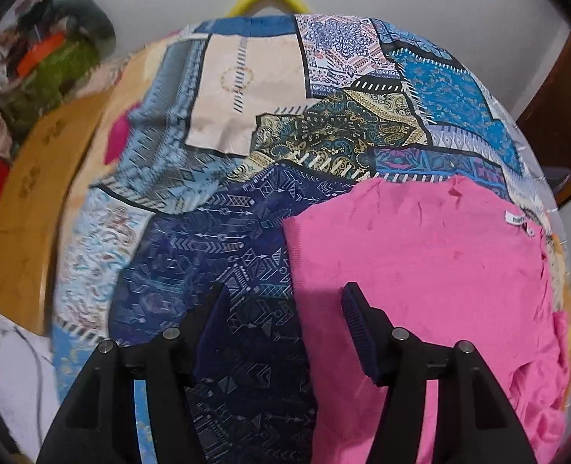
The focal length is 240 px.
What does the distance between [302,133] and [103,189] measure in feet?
0.767

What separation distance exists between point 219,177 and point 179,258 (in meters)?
0.118

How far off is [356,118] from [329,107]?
1.51 inches

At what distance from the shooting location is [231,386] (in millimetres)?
120

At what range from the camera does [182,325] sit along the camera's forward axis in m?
0.080

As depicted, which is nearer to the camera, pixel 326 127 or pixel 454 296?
pixel 454 296

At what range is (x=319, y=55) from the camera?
1.026ft

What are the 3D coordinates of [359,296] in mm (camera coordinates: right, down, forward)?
(34, 30, 104)

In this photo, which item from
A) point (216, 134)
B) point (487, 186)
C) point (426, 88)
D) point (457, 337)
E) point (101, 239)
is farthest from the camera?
point (426, 88)

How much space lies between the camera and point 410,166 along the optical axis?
8.24 inches

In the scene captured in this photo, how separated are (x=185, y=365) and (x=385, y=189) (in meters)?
0.165

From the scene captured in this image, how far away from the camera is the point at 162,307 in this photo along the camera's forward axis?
0.161m

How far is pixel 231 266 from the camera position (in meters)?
0.162

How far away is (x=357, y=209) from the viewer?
155mm

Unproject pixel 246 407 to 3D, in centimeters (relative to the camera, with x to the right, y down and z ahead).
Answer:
(-2.3, 10.6, 11.2)

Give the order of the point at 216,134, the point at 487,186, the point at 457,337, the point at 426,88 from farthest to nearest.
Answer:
1. the point at 426,88
2. the point at 216,134
3. the point at 487,186
4. the point at 457,337

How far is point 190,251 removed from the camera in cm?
17.7

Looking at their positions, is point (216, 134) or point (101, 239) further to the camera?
point (216, 134)

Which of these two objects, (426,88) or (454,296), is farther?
(426,88)

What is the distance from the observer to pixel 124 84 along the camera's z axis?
299 millimetres

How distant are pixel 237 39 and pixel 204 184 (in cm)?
31.0

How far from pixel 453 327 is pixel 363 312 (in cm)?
7.9

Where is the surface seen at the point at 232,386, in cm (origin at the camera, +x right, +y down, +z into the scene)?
(-3.3, 9.4, 12.0)
